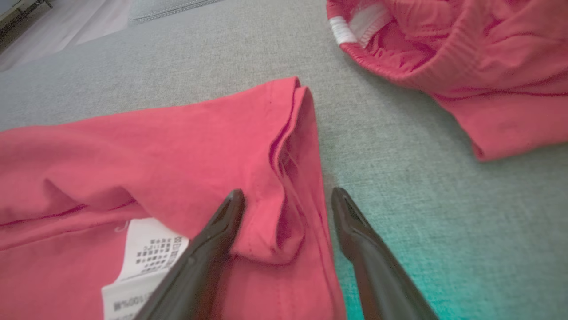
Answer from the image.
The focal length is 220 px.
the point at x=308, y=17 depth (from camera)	7.1 in
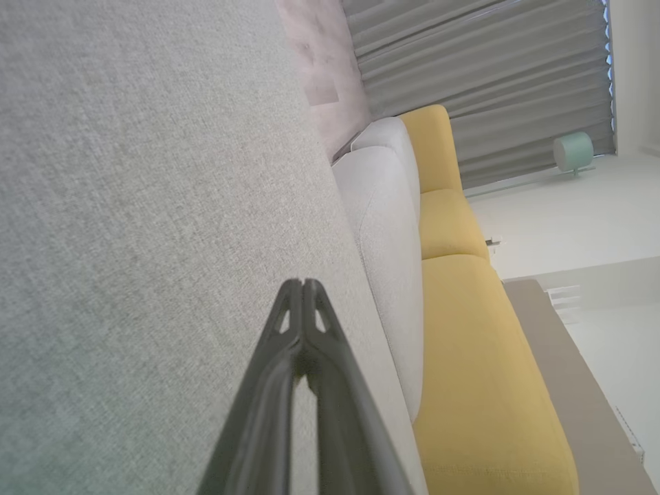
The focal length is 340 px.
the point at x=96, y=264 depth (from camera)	4.3 in
